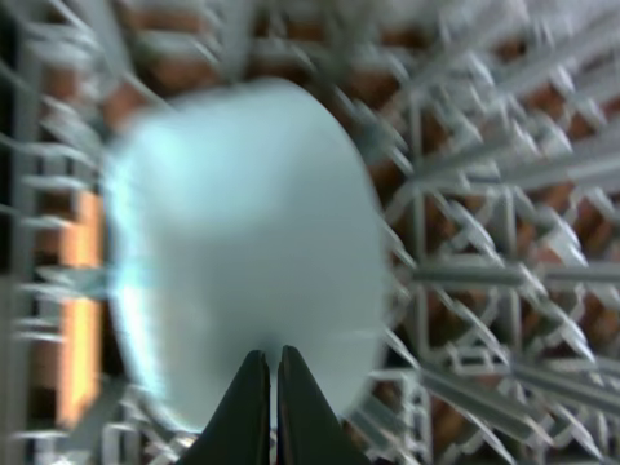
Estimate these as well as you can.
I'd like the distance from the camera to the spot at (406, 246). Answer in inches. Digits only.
9.2
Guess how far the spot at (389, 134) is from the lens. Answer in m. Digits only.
0.237
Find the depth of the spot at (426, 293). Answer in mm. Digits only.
233
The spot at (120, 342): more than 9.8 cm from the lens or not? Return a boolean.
true
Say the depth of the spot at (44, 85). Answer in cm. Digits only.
19.8
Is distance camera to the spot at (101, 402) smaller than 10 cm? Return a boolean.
false
